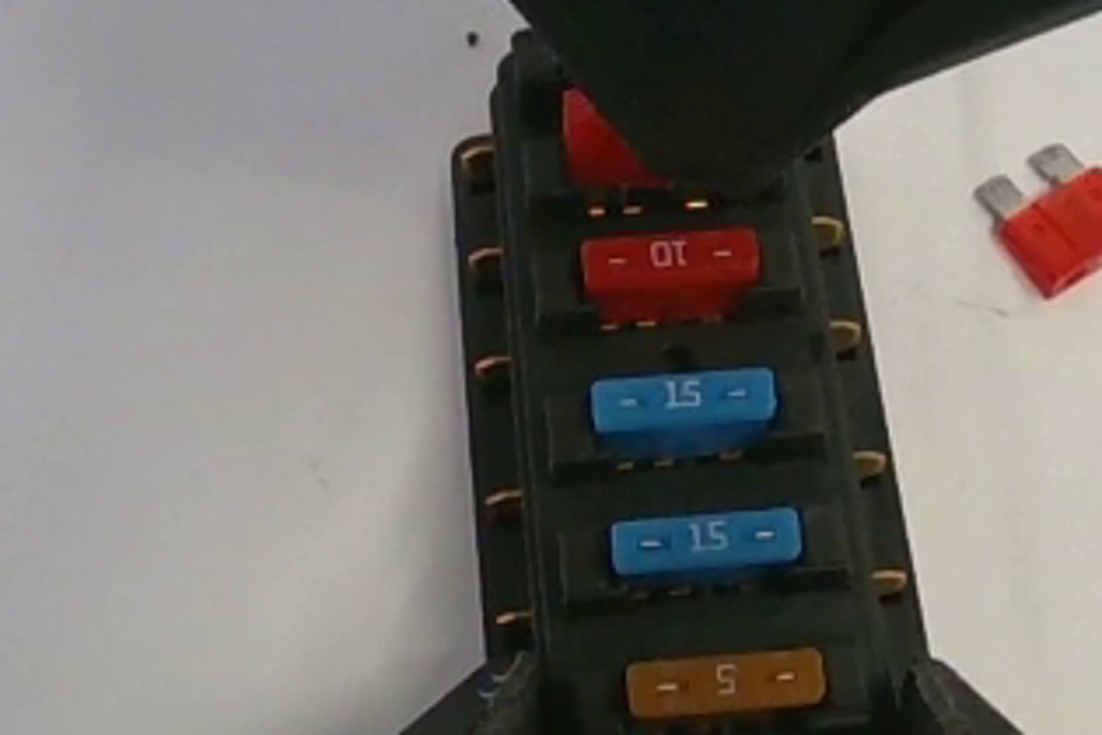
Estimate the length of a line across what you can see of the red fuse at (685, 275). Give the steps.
True size ≈ 1.9 cm
Edge pixels: (586, 283), (757, 270)
Apparent size = √((757 - 586)² + (283 - 270)²) = 171 px
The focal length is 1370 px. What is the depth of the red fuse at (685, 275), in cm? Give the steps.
Depth = focal length · true size / apparent size = 1370 · 1.9 / 171 = 15.2 cm
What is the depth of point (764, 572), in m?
0.14
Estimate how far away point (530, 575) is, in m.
0.15
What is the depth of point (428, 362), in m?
0.18
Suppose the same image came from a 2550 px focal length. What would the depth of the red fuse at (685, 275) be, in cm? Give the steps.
Depth = focal length · true size / apparent size = 2550 · 1.9 / 171 = 28.3 cm
